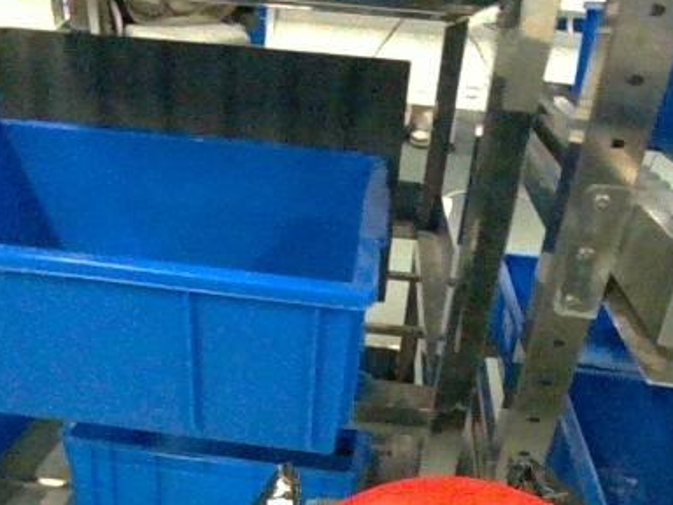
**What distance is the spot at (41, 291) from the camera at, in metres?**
0.531m or so.

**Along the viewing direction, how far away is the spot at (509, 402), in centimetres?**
Roughly 70.5cm.

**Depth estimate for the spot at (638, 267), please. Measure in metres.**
The camera is 0.571m from the spot at (638, 267).

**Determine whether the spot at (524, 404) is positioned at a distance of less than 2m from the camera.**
yes

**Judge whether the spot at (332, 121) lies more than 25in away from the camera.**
yes

